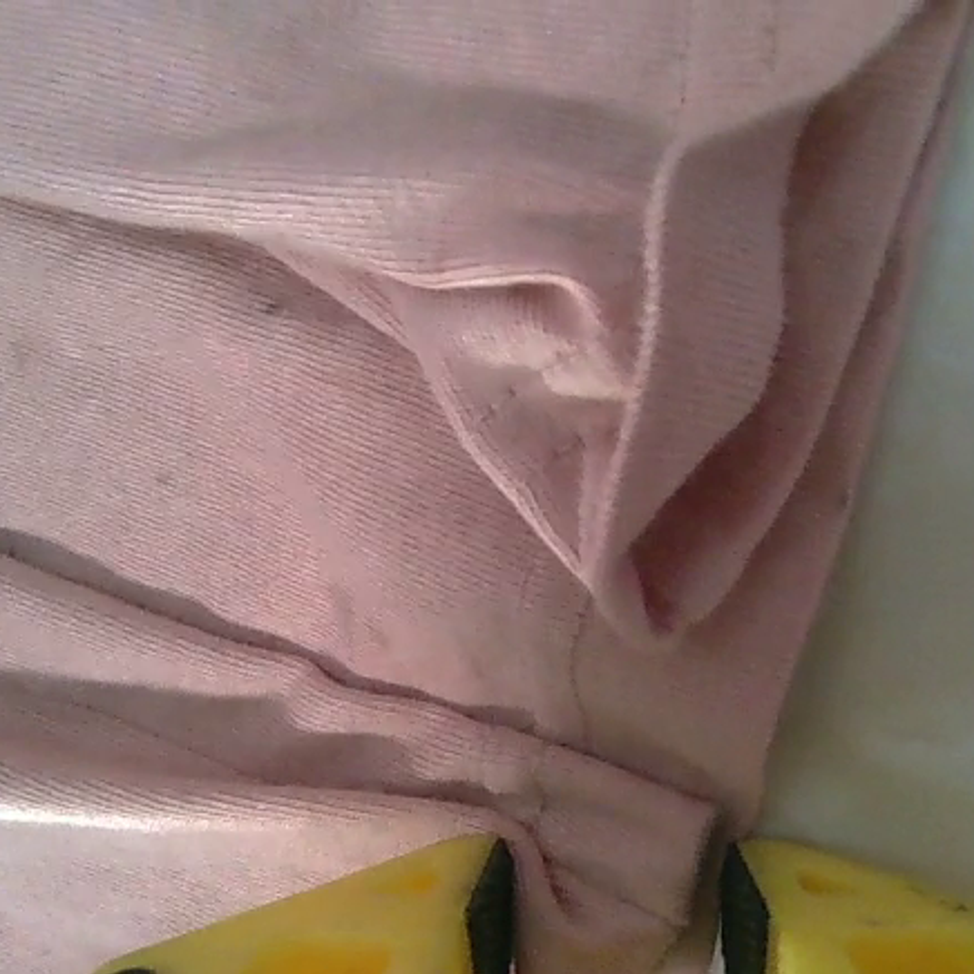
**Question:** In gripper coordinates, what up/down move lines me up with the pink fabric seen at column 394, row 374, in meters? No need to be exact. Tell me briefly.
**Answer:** You'd move 0.05 m up.

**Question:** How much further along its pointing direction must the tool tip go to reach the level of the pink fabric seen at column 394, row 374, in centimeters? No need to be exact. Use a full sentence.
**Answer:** The pink fabric seen at column 394, row 374 lies ahead of the gripper tips, along the gripper axis, by 2 cm.

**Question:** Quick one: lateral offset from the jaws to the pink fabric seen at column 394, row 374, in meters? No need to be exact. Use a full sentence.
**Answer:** Taken left-right from the claw, the pink fabric seen at column 394, row 374 is located 0.02 m left.

